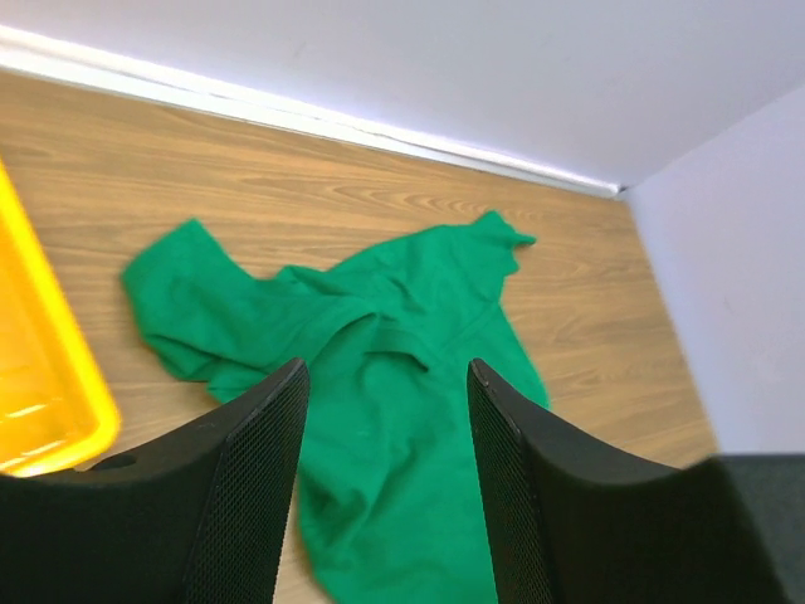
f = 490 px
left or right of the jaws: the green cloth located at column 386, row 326 Left, I think.
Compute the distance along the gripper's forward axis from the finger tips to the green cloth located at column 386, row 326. 0.209m along the approach axis.
